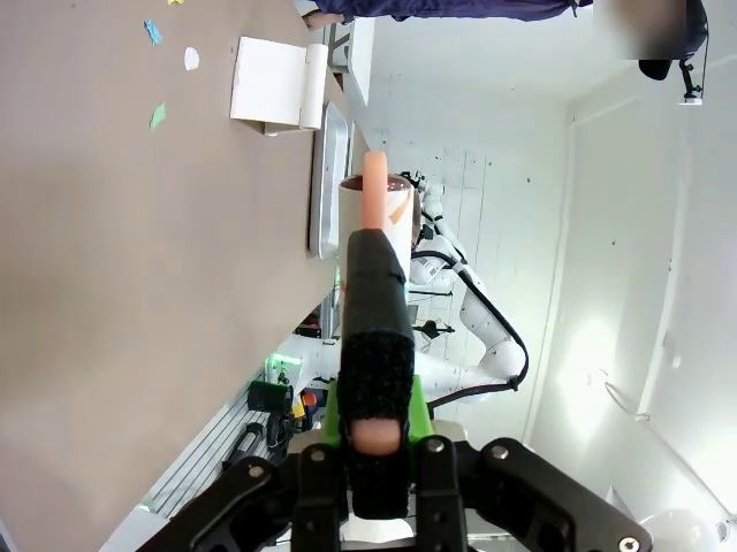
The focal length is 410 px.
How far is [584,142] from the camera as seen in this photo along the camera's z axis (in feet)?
10.651

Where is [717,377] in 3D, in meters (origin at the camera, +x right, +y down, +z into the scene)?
(1.627, 0.384, 1.481)

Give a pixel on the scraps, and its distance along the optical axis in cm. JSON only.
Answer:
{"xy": [191, 58], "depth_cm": 31.2}

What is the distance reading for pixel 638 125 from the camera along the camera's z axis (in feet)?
7.486

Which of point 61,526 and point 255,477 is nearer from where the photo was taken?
point 255,477

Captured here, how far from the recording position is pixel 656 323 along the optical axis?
2108mm

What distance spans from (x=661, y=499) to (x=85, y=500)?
2543 mm

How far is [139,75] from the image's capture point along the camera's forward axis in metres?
0.246

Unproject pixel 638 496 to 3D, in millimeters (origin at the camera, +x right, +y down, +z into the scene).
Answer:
(1591, 1210, 1972)

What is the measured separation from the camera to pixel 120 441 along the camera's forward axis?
0.893 ft

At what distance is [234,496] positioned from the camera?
0.295ft

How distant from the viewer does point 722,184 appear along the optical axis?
4.866 feet

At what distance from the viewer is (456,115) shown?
144.98 inches

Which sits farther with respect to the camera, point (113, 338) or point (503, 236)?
point (503, 236)

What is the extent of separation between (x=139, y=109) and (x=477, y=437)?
4.713 meters

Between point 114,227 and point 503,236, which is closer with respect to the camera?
point 114,227

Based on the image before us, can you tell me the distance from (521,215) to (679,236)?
6.623 ft

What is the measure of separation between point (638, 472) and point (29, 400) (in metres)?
2.794
